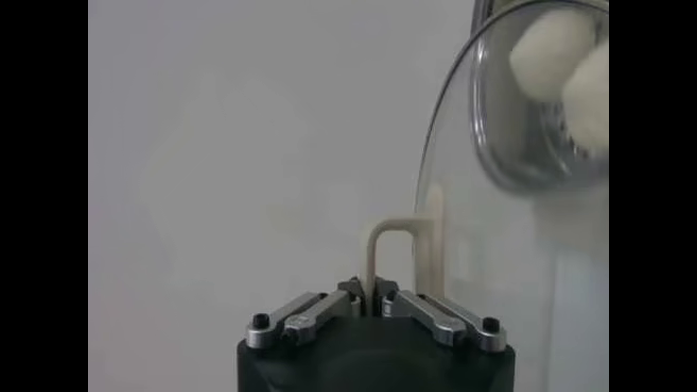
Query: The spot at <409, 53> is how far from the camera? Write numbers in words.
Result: fifty-three centimetres
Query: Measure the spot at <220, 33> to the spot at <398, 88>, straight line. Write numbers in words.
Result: twenty-eight centimetres
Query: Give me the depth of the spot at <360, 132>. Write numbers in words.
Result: fifty-four centimetres
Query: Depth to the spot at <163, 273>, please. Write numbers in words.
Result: fifty-five centimetres
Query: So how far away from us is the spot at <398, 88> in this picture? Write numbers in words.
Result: fifty-three centimetres
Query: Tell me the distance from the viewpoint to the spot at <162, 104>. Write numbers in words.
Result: fifty-four centimetres
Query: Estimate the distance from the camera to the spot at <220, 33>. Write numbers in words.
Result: fifty-three centimetres
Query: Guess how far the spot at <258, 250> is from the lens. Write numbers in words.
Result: fifty-five centimetres
